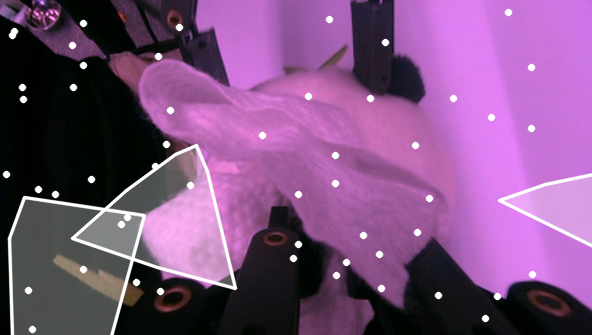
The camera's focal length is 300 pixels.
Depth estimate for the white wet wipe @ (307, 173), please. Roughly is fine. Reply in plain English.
The white wet wipe @ (307, 173) has a depth from the camera of 0.08 metres.

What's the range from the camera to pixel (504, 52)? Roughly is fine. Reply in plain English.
In this image, the depth of pixel (504, 52) is roughly 0.23 metres.

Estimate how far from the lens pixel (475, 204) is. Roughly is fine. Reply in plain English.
The image puts pixel (475, 204) at a depth of 0.21 metres.

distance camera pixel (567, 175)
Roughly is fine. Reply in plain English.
Seen from the camera, pixel (567, 175) lies at a depth of 0.20 metres.

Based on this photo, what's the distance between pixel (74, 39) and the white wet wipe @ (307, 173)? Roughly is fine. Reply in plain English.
The direct distance between pixel (74, 39) and the white wet wipe @ (307, 173) works out to 1.37 metres.

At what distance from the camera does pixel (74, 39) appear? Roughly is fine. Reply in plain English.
Pixel (74, 39) has a depth from the camera of 1.09 metres.

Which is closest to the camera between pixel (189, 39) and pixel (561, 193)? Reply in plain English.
Out of pixel (189, 39) and pixel (561, 193), closest to the camera is pixel (189, 39).

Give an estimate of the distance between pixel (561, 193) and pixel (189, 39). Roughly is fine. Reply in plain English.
The vector from pixel (561, 193) to pixel (189, 39) has a length of 0.25 metres.

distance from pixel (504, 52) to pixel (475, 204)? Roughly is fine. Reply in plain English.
The vector from pixel (504, 52) to pixel (475, 204) has a length of 0.12 metres.

